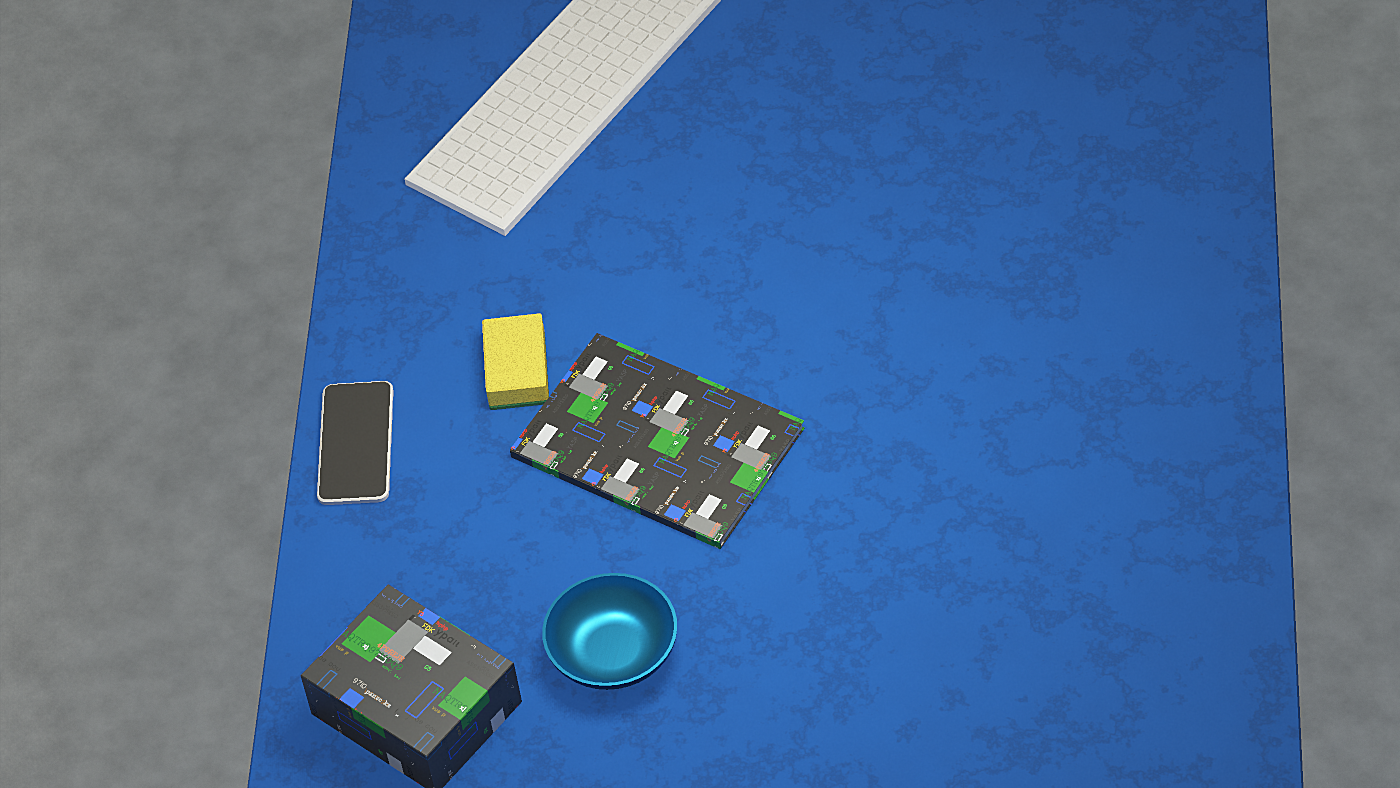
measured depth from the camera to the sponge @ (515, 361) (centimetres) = 409
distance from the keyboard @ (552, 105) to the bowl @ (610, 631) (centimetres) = 66
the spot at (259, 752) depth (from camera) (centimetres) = 388
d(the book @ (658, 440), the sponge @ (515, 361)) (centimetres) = 17
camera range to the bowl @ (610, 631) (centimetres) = 392
